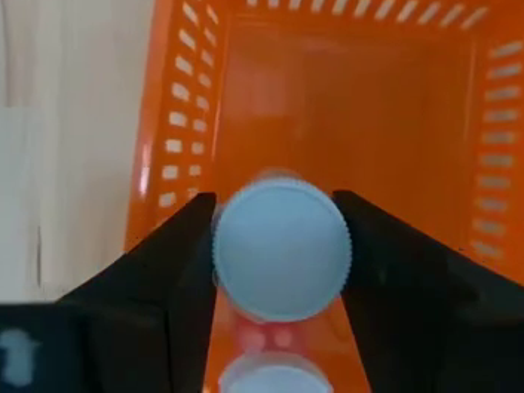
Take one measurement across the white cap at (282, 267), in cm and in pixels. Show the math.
Physical size ≈ 2.6 cm
Endpoints: (282, 178), (282, 321)
Size in the image = 321 − 178 = 143 px
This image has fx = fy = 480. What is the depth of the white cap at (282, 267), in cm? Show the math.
Depth = focal length × physical size ÷ size in the image = 480 × 2.6 ÷ 143 = 8.7 cm
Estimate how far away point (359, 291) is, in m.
0.087
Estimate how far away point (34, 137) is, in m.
0.168
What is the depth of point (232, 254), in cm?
8.9
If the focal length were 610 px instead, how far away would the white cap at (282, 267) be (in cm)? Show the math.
Depth = focal length × physical size ÷ size in the image = 610 × 2.6 ÷ 143 = 11.1 cm
